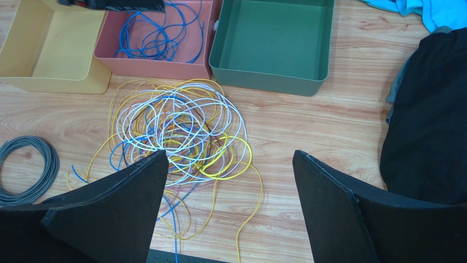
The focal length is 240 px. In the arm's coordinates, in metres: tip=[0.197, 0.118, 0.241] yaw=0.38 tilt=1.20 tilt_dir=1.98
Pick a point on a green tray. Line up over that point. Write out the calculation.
Green tray: pixel (270, 56)
Where the gripper would land: (243, 187)
Offset right in the picture ≈ 0.052 m
Offset up in the picture ≈ 0.231 m
Picture right, in the arm's axes = (cos(yaw), sin(yaw)) = (cos(0.38), sin(0.38)) = (0.929, 0.371)
Picture up, in the arm's axes = (-sin(yaw), cos(yaw)) = (-0.371, 0.929)
Move = offset right × picture right + offset up × picture up = 0.052 × (0.929, 0.371) + 0.231 × (-0.371, 0.929) = (-0.037, 0.234) m
Goal = tip + move = (0.197, 0.118) + (-0.037, 0.234) = (0.160, 0.352) m
Distance to move = √((-0.037)² + 0.234²) = 0.237 m
Already lined up (within 0.02 m)? 0.237 ≥ 0.02, so no
